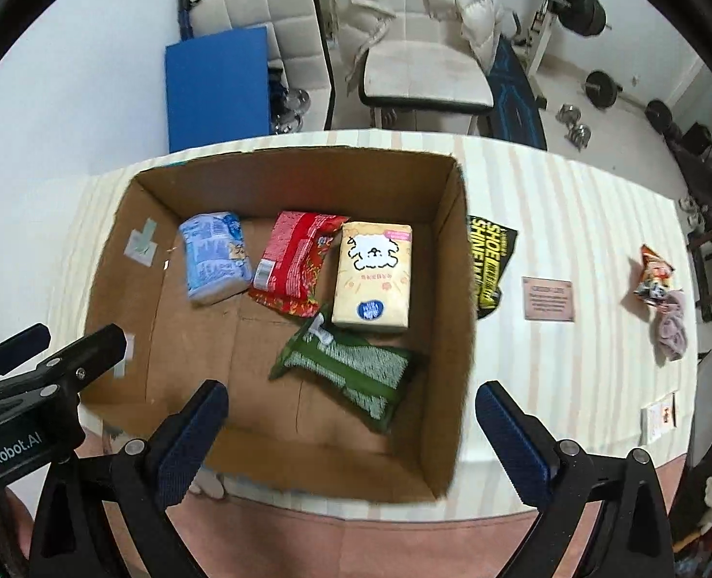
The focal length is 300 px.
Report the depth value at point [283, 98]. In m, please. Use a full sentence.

Relative to the camera, point [283, 98] sits at a depth of 0.767 m.

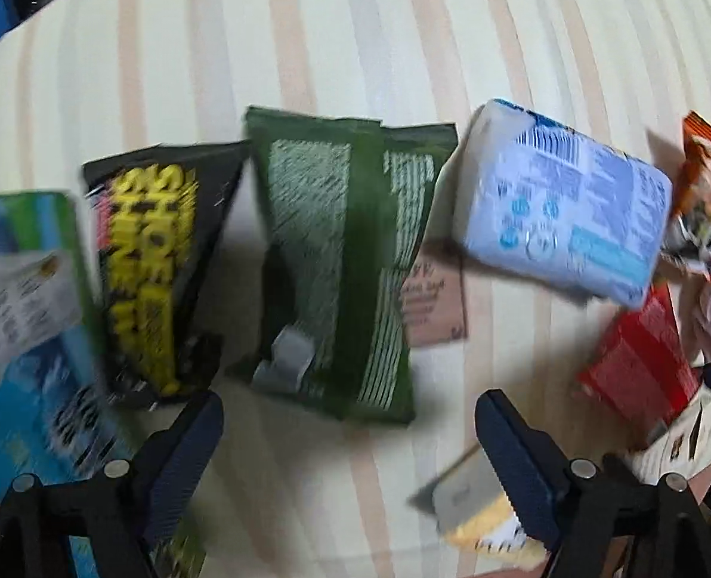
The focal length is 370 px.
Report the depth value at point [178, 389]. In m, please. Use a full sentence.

Relative to the camera, point [178, 389] sits at a depth of 0.137 m.

